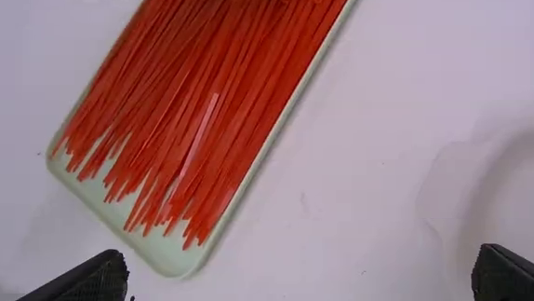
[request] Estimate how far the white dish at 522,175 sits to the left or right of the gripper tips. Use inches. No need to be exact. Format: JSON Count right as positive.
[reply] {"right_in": 6}
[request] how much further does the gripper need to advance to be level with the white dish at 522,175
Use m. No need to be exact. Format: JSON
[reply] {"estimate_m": 0.14}
